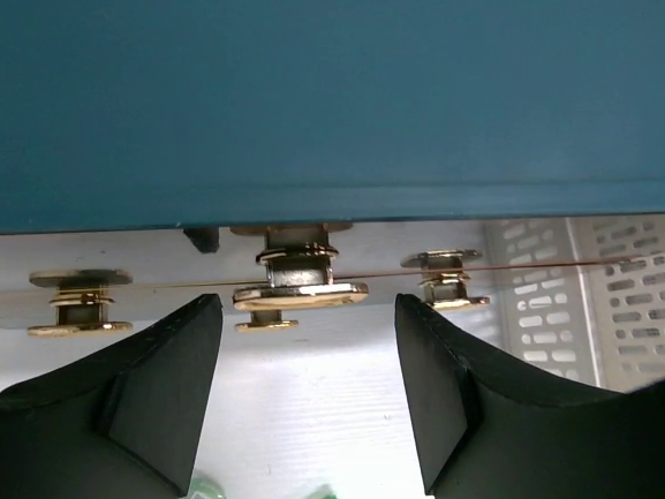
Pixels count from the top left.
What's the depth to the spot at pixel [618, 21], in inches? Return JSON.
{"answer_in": 5.2}
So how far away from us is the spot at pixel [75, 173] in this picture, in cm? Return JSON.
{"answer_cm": 9.2}
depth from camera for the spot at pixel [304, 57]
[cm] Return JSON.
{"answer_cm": 10.9}
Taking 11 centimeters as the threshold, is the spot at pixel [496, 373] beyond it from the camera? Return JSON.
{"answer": false}
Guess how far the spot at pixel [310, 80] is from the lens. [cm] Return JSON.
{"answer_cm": 10.8}
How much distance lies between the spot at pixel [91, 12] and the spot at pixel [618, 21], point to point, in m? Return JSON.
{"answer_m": 0.142}
